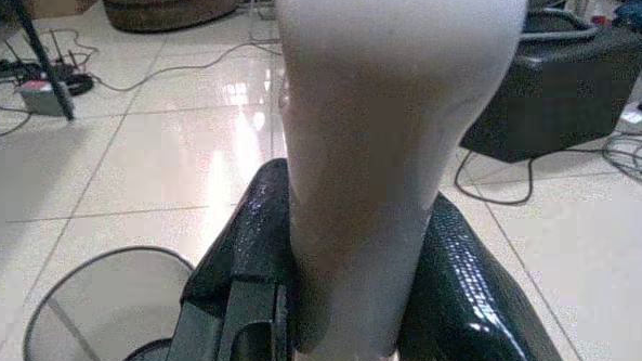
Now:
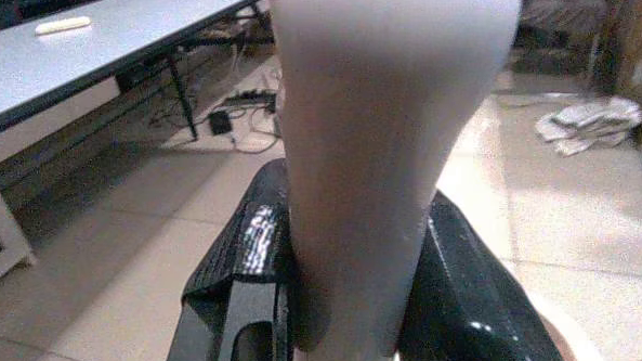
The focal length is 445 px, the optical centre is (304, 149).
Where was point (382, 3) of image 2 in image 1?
moved
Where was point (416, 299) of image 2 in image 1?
on the gripper
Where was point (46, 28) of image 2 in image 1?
out of view
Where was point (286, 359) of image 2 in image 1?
on the gripper
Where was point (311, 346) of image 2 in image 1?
on the gripper
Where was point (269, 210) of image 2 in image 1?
on the gripper
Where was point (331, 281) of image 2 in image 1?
on the gripper
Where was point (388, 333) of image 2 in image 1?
on the gripper
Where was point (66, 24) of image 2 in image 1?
out of view
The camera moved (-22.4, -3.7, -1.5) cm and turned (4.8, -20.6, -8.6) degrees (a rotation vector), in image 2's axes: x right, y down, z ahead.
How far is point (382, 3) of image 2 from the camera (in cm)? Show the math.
In image 1: it moved, so can't triangulate
Depth ≈ 5.4 cm
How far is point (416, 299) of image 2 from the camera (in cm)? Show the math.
In image 1: it moves with the camera, so can't triangulate
Depth ≈ 6.9 cm
